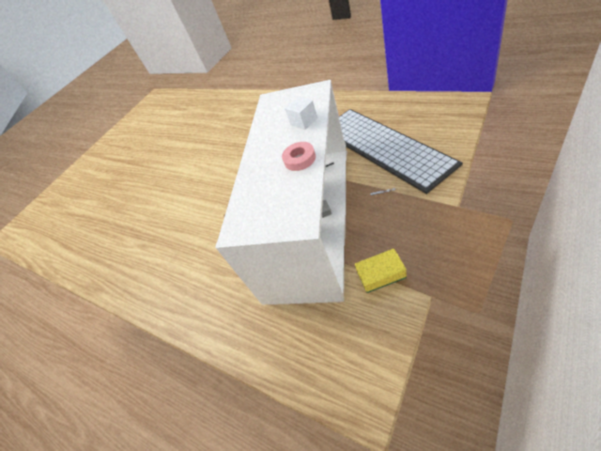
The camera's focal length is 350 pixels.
Input: distance from camera to the block located at (301, 113), in m? Answer in a sentence.
Output: I'd say 0.741m.
Input: Checking: how far is the keyboard located at (396, 152) from the block located at (301, 113), in m? Tell me briefly.
Output: ~0.341m
Input: Between the spot at (357, 264) and the keyboard located at (396, 152), which is at greater depth? Answer in a sentence.
Output: The keyboard located at (396, 152) is the farther one.
Input: Of the spot at (480, 266) and the spot at (411, 145), which sits deeper in the scene? Tell me briefly.
Output: The spot at (411, 145), I'd say.
Input: Is the spot at (376, 217) out past 2m from the camera? Return a boolean.
Output: false
Input: Does the camera see the sponge located at (380, 271) from a shorter distance than the spot at (338, 157)? Return a boolean.
Output: true
